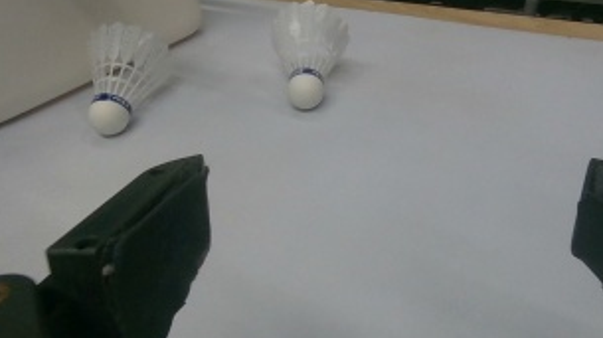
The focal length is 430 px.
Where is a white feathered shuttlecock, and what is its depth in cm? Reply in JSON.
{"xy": [309, 28], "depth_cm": 32.2}
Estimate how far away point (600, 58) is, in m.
0.349
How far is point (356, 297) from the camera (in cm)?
18.8
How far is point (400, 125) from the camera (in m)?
0.290
